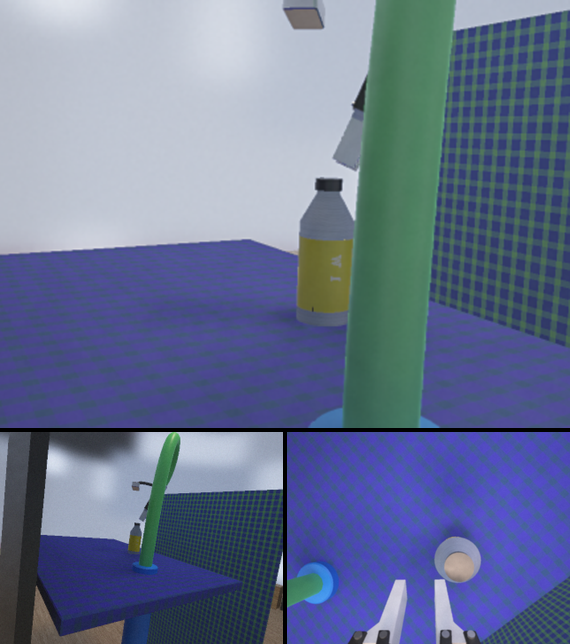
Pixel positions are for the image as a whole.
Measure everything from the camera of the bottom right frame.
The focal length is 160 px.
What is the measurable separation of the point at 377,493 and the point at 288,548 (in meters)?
0.251

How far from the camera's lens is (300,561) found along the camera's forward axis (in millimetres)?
364

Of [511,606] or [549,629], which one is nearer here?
[511,606]

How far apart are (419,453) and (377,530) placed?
0.598 ft

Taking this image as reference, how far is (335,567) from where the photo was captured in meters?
0.351

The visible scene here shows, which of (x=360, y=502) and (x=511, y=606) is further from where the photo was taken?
(x=360, y=502)

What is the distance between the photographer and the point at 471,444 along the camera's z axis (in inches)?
12.04

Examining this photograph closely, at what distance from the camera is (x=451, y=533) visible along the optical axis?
31.4 cm

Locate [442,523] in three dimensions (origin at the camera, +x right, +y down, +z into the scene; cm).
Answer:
(2.9, -3.0, 31.6)

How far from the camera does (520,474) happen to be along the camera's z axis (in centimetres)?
29.4

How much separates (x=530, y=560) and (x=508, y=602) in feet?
0.294

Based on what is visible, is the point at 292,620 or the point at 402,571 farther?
the point at 292,620

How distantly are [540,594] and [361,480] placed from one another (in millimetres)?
425

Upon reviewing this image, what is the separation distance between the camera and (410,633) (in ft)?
1.078

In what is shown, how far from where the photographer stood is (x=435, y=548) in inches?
12.55

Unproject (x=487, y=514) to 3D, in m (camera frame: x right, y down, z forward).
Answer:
(0.114, -0.047, 0.303)

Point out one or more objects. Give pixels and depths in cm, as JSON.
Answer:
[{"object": "bottle", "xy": [457, 560], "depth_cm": 15.9}]

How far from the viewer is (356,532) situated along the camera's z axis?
1.125 ft
